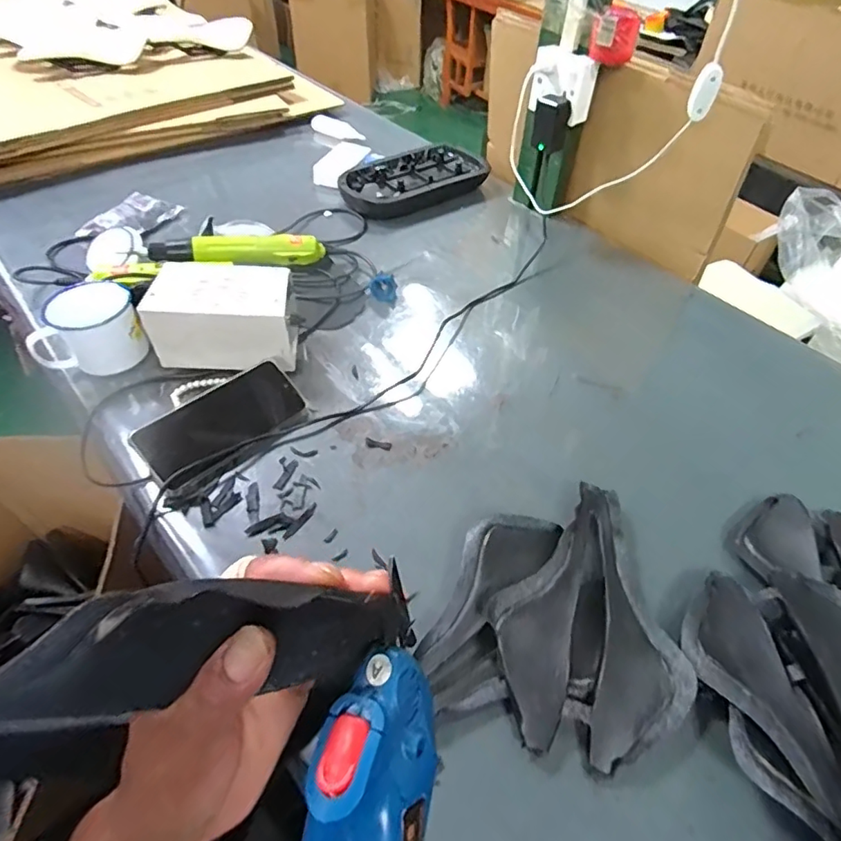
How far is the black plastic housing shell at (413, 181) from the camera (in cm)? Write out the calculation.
Opposite edges: (346, 206), (484, 160)
True span ≈ 27.1 cm
Span in the image = sqrt((484 - 346)^2 + (206 - 160)^2) = 145 px
Focal length ≈ 520 px
Depth = focal length * true span / span in the image = 520 * 27.1 / 145 = 97.2 cm
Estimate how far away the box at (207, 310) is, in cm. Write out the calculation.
Opposite edges: (136, 311), (291, 311)
True span ≈ 18.9 cm
Span in the image = 291 - 136 = 155 px
Depth = focal length * true span / span in the image = 520 * 18.9 / 155 = 63.4 cm
